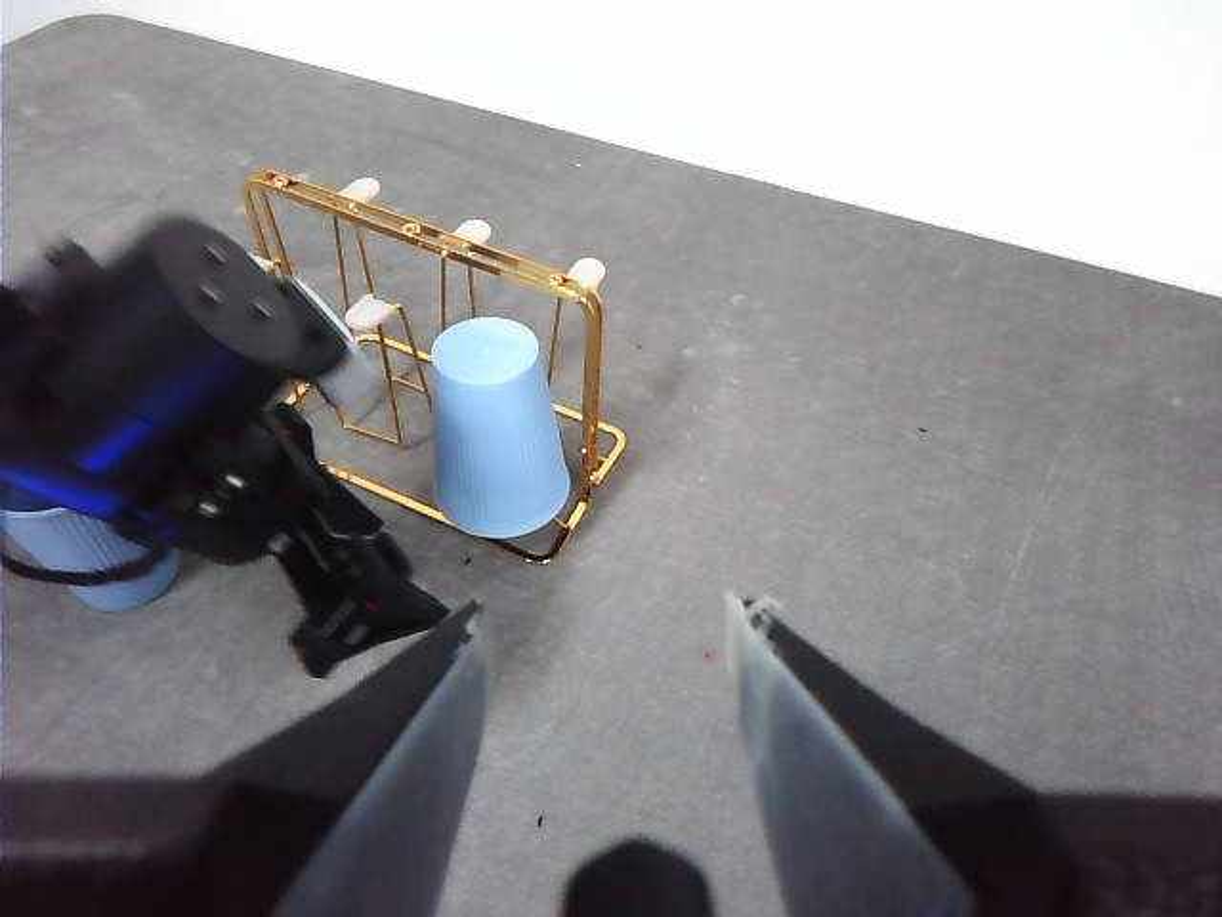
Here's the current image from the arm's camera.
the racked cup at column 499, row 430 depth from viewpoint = 45 centimetres.
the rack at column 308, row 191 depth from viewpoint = 51 centimetres.
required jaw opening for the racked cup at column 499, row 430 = 7 centimetres.
